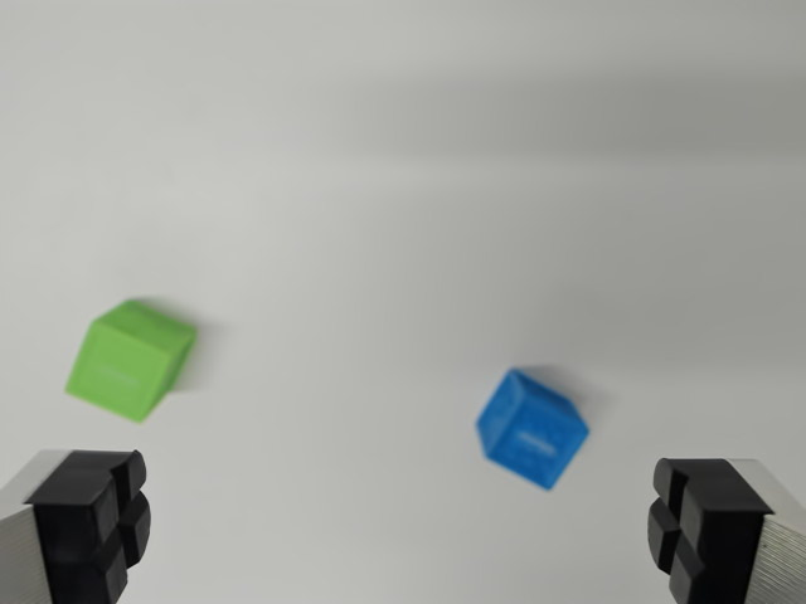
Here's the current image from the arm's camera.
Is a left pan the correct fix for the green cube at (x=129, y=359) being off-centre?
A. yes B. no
A.
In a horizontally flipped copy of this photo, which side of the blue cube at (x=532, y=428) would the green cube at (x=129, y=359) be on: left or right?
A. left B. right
B.
